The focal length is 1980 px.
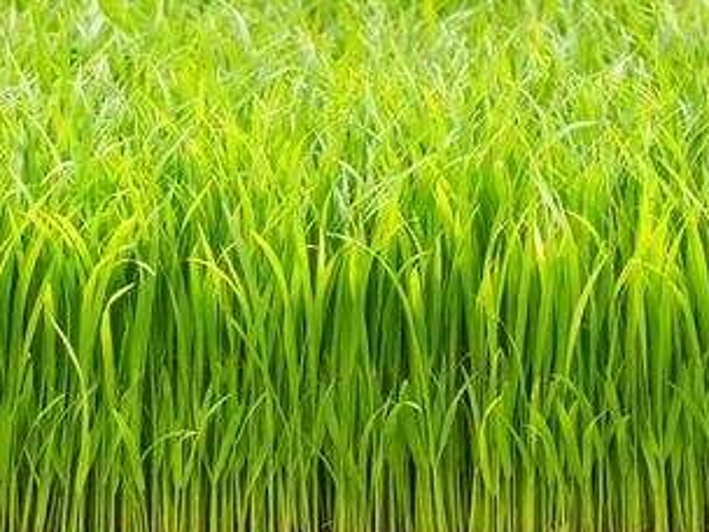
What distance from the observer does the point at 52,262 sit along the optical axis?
2.59 m

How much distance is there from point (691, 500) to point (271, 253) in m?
0.67

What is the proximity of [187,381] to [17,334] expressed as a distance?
236 millimetres

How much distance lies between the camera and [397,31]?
3760mm

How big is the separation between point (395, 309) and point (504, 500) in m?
0.30

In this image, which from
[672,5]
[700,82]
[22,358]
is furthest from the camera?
[672,5]

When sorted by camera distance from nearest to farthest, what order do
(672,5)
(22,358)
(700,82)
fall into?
(22,358)
(700,82)
(672,5)

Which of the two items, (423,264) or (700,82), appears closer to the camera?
(423,264)

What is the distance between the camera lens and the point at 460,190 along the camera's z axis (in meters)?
2.72

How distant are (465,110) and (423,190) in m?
0.37

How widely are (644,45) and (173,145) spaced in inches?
39.5

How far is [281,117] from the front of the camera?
10.1ft

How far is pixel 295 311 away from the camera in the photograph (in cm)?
260

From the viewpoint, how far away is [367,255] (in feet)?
8.61

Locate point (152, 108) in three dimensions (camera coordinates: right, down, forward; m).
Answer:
(-0.31, -0.24, 3.06)

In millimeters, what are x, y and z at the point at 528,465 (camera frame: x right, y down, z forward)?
(231, 266, 2654)

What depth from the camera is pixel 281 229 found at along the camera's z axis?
265 cm

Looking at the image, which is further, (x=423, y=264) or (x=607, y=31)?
(x=607, y=31)

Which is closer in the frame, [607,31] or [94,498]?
[94,498]

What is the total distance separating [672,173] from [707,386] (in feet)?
0.96

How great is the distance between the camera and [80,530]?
2.66m

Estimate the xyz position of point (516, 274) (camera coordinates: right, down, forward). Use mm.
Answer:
(215, 11, 2639)

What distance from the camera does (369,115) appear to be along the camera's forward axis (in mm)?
3052
